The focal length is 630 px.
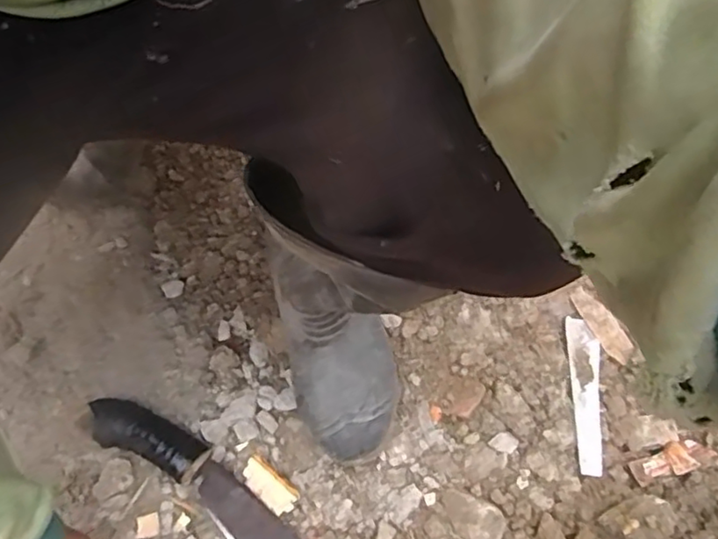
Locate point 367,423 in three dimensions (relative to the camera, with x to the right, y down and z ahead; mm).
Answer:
(8, 148, 602)

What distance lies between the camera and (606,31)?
11.9 centimetres

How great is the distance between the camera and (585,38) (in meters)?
0.125

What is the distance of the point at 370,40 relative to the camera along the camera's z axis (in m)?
0.249

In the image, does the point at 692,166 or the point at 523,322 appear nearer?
the point at 692,166

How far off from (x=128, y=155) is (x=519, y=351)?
46.7cm

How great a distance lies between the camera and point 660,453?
0.617 m

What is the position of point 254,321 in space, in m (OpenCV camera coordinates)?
(-0.117, 0.058, 0.698)

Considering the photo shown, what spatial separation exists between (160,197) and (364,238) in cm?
51.2

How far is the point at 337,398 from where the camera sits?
0.617 meters

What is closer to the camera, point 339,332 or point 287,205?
point 287,205

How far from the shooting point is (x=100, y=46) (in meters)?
0.387

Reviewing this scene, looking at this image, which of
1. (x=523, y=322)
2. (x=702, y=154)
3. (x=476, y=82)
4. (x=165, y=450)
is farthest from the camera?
(x=523, y=322)

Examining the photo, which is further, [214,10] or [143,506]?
[143,506]

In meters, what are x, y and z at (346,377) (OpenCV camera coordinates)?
(-0.013, 0.107, 0.623)

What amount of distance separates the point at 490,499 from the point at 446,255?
424mm

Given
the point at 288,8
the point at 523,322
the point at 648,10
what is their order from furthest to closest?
the point at 523,322
the point at 288,8
the point at 648,10

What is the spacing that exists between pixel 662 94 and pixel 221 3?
29.1cm

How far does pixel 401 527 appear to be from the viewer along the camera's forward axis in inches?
24.25

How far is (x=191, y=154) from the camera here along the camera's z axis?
2.431ft

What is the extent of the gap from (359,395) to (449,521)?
0.489 feet

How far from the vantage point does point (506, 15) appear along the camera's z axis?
6.02 inches

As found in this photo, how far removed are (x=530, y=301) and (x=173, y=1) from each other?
468 mm
